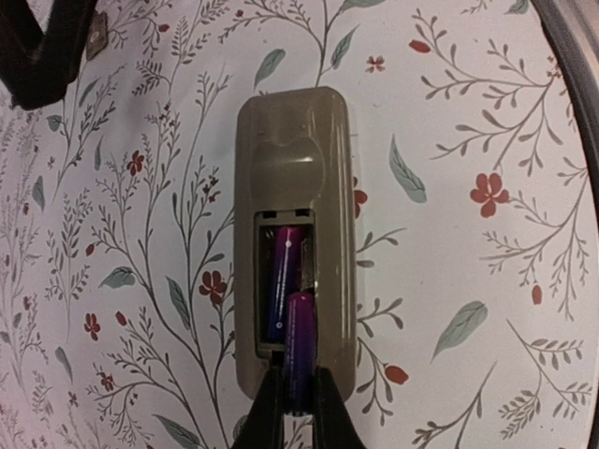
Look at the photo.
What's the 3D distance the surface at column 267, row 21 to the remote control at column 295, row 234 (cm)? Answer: ~12.8 centimetres
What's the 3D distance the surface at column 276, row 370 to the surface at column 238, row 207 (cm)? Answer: ~6.6 centimetres
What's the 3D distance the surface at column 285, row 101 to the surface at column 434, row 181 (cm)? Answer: ~7.1 centimetres
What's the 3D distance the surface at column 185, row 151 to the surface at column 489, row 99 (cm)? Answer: ~15.5 centimetres
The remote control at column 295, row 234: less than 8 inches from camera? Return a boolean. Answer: true
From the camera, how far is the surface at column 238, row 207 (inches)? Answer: That's 5.0 inches.
